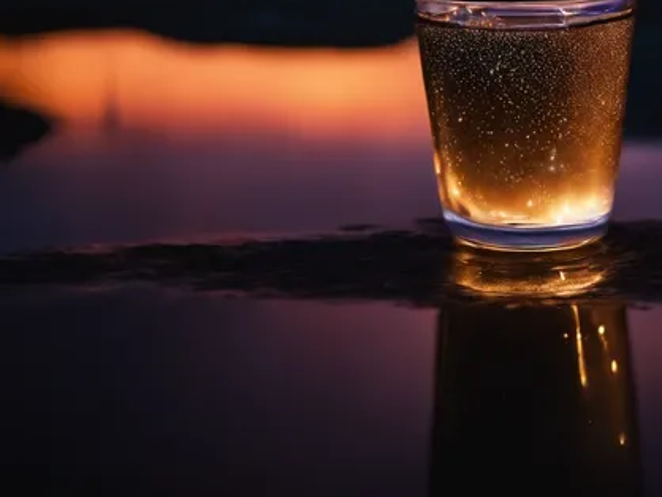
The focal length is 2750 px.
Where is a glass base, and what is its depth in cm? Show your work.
Location: (525, 235)
Edge pixels: (452, 233), (604, 233)
Apparent size = 604 − 452 = 152 px
Physical size ≈ 5.3 cm
Distance from the camera = focal length × physical size / apparent size = 2750 × 5.3 / 152 = 95.9 cm
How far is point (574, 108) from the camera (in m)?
0.99
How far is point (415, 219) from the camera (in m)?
1.01
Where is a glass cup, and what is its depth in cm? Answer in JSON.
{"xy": [528, 102], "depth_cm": 98.9}
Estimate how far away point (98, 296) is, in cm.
91.5
